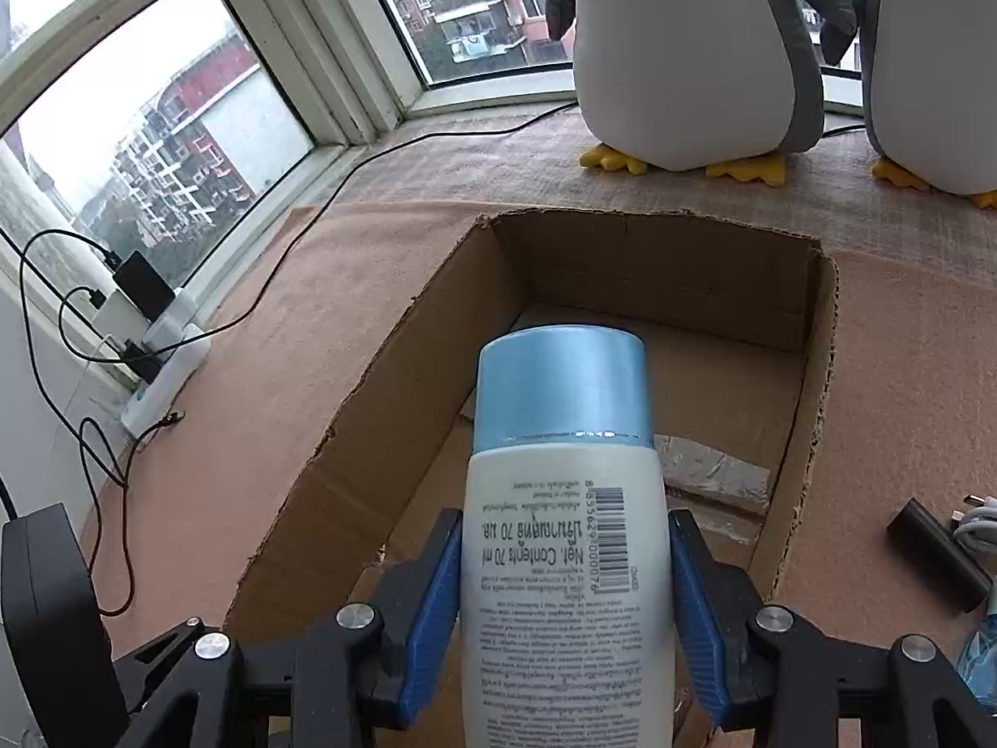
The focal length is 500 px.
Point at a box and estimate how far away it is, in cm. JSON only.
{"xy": [367, 446], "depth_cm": 20.6}
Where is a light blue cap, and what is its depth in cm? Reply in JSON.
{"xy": [564, 388], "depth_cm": 10.9}
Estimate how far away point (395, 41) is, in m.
0.467
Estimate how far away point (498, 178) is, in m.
0.387
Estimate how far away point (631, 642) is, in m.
0.088
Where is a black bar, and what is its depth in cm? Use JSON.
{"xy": [939, 564], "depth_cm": 13.9}
